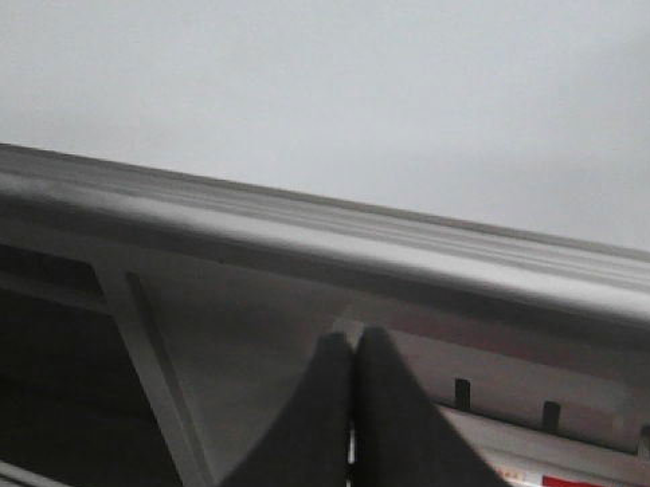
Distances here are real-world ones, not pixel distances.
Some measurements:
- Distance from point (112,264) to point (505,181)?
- Looks like 0.185 metres.
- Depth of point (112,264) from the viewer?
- 0.305 metres or so.
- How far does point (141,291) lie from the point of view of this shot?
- 0.341 metres.
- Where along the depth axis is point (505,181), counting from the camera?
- Estimated at 0.204 metres.
